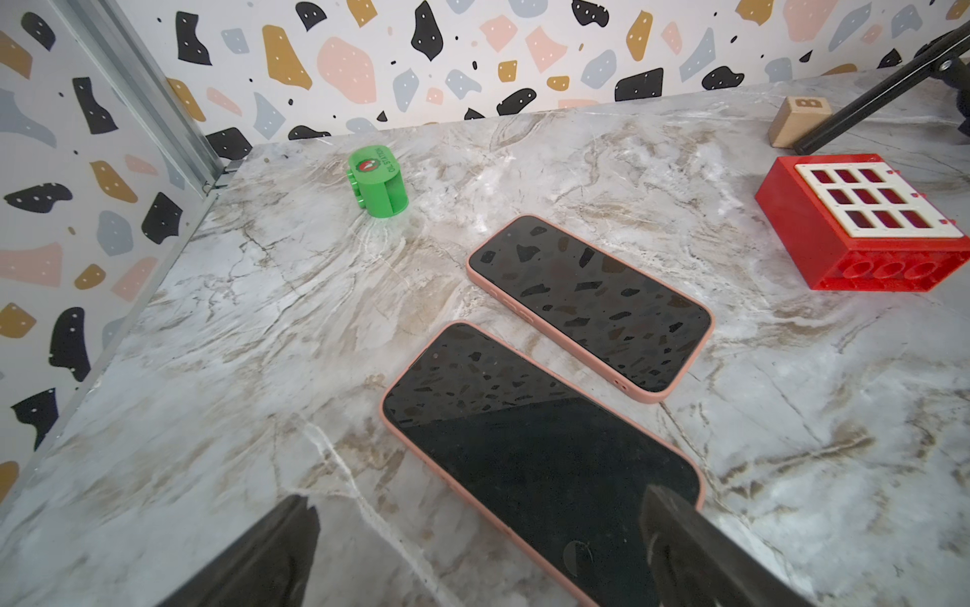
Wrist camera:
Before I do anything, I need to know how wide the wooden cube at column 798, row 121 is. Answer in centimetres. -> 3
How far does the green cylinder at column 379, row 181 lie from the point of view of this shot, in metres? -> 0.27
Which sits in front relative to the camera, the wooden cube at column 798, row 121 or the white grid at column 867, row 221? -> white grid
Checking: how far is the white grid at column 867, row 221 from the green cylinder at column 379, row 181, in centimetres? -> 32
